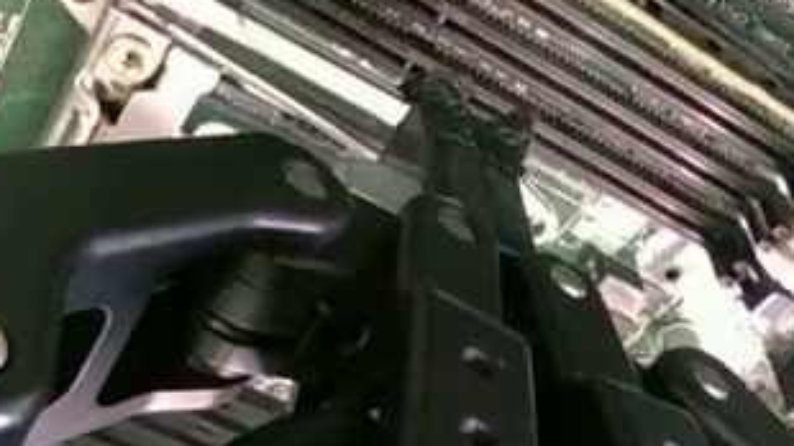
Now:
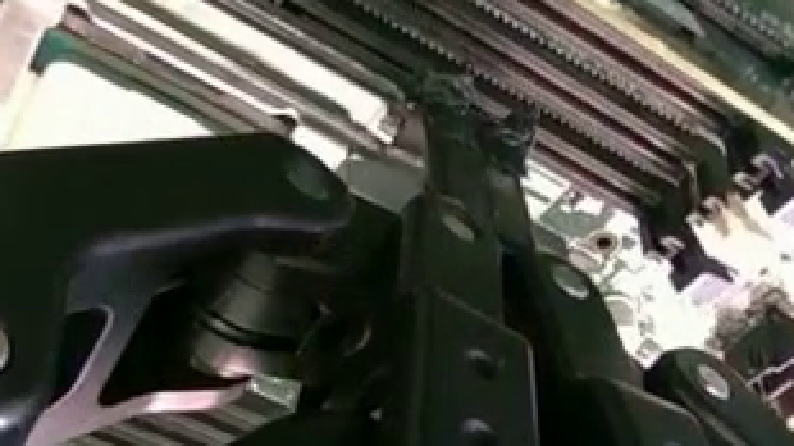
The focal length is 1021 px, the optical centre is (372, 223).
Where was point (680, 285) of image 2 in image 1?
[751, 305]
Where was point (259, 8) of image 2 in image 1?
[387, 74]
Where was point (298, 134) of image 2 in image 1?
hidden
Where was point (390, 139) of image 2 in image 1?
hidden
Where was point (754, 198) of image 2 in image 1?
out of view
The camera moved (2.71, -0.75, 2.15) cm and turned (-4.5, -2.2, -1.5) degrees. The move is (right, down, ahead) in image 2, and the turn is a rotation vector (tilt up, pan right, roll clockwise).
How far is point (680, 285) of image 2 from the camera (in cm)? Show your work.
Match in image 1: (751, 305)
Lens distortion: small
With the camera's turn undone = (751, 305) rotated by (4.5, 2.2, 1.5) degrees = (794, 236)
Parallax in x = 794 - 680 = 114 px
Pixels from centre = 794 - 372 = 422 px
Depth = (focal length * move right - pixels from centre * move ahead) / parallax = (1021 * 2.71 - 422 * 2.15) / 114 = (2766.91 - 907.3) / 114 = 1859.61 / 114 = 16.3 cm
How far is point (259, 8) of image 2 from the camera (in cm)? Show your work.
Match in image 1: (387, 74)
Lens distortion: small
With the camera's turn undone = (387, 74) rotated by (4.5, 2.2, 1.5) degrees = (432, -8)
Parallax in x = 432 - 259 = 173 px
Pixels from centre = 432 - 372 = 60 px
Depth = (focal length * move right - pixels from centre * move ahead) / parallax = (1021 * 2.71 - 60 * 2.15) / 173 = (2766.91 - 129) / 173 = 2637.91 / 173 = 15.2 cm
